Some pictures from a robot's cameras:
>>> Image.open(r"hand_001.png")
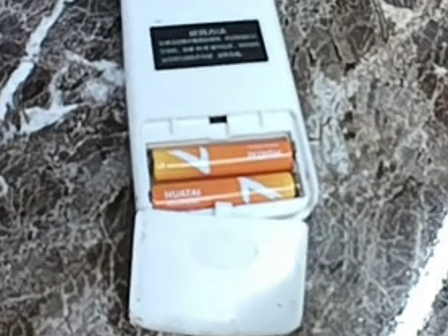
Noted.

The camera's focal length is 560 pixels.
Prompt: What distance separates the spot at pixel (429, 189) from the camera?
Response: 18.7 centimeters

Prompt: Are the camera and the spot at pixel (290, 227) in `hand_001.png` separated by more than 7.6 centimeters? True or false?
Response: true

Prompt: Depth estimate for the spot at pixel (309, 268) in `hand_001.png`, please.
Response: 17.1 centimeters

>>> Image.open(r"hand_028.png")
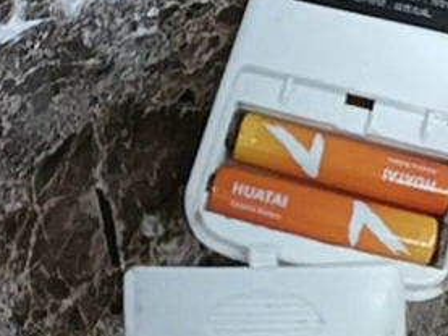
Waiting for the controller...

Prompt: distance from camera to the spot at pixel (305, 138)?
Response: 10.3 centimeters

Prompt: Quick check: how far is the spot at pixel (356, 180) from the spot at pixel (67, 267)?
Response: 6.1 centimeters

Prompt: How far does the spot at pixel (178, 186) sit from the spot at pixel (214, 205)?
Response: 1.6 centimeters

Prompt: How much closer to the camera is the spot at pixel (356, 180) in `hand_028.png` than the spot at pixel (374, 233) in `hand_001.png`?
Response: 7.7 centimeters

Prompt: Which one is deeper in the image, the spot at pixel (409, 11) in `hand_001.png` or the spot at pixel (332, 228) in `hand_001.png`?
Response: the spot at pixel (409, 11) in `hand_001.png`

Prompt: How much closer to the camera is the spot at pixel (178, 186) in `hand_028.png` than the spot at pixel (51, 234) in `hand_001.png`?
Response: 4.8 centimeters

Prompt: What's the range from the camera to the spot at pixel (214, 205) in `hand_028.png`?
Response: 10.2 centimeters

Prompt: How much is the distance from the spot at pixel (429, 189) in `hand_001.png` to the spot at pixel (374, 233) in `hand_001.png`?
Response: 2.8 centimeters

